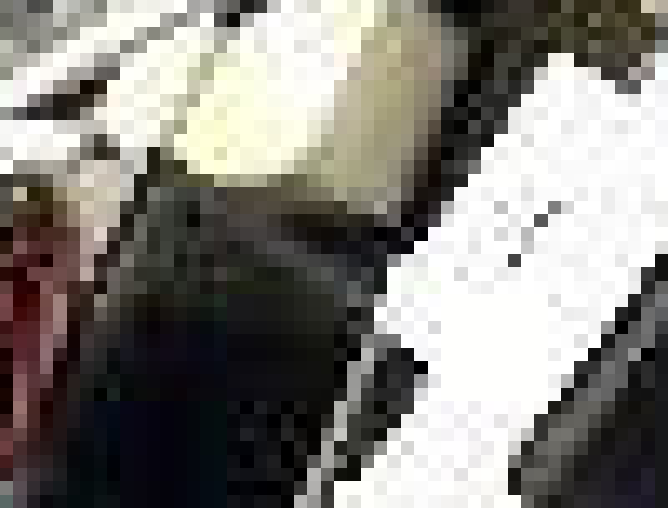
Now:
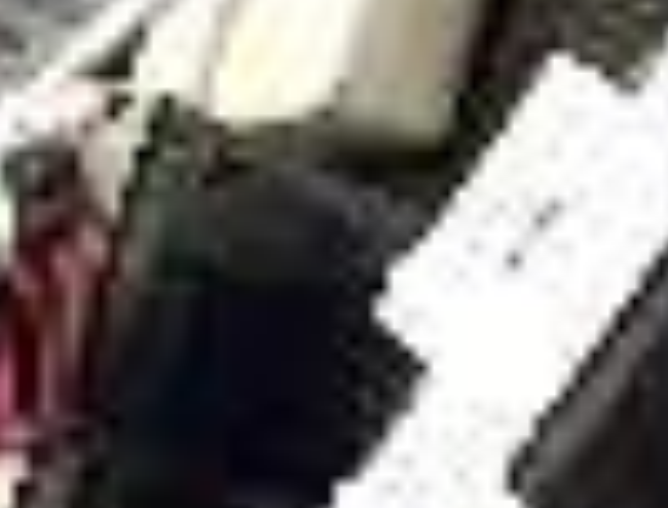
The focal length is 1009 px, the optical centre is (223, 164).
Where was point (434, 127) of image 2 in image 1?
[399, 201]
